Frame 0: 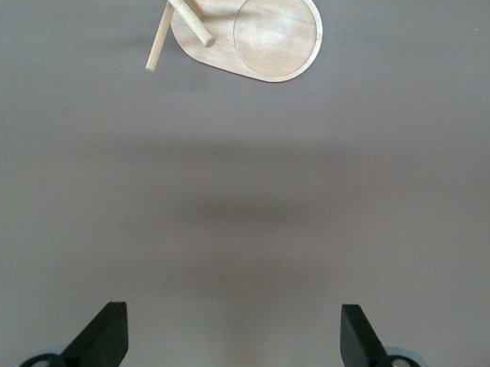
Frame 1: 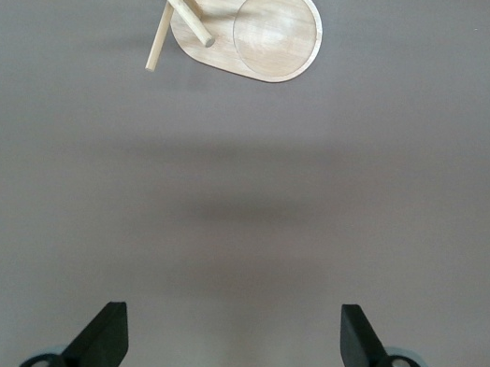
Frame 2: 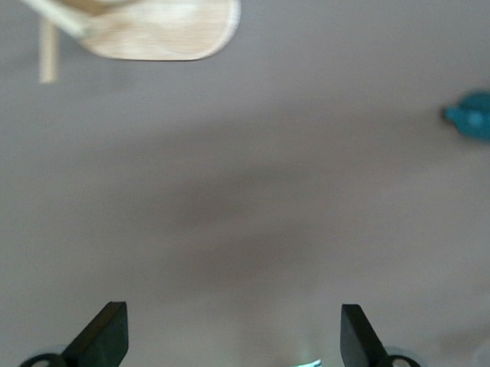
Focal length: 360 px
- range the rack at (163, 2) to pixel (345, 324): 0.443 m
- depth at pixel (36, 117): 0.495 m
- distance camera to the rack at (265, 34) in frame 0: 0.500 m
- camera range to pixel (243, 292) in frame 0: 0.635 m
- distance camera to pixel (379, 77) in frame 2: 0.525 m
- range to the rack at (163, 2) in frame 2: 0.452 m
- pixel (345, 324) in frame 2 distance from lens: 0.142 m
